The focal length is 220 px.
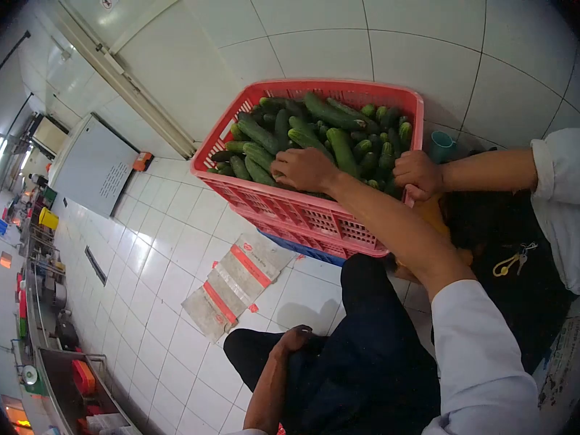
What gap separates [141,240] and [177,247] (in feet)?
1.776

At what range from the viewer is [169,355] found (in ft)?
3.729

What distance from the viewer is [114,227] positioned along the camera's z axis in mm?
1924

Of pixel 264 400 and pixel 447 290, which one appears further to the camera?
pixel 264 400

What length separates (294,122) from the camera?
61.9 cm

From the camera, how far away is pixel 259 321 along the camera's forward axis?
107.8cm

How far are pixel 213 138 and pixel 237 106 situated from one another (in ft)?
0.494

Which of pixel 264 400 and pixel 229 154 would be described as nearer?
pixel 264 400

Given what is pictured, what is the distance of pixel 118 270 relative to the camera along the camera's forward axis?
5.326 feet

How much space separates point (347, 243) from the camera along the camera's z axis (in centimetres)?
62.2

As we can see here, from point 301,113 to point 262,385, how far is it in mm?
754

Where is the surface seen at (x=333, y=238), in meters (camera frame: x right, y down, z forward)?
(0.130, 0.062, 0.653)

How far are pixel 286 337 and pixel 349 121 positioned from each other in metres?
0.650

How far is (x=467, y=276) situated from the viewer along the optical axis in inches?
9.30

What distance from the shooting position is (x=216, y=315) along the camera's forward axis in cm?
115.5

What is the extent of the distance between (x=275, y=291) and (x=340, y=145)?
0.838m

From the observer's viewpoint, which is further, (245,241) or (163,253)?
(163,253)

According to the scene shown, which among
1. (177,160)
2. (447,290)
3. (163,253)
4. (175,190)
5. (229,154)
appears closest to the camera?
(447,290)

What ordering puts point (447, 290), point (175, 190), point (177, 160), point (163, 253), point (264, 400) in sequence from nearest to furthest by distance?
1. point (447, 290)
2. point (264, 400)
3. point (163, 253)
4. point (175, 190)
5. point (177, 160)

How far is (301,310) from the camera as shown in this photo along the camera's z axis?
1.038 metres

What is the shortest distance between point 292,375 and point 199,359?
961 mm

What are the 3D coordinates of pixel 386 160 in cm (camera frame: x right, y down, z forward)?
(25.3, -15.0, 53.1)

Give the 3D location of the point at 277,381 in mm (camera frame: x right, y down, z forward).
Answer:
(-29, 393, 426)
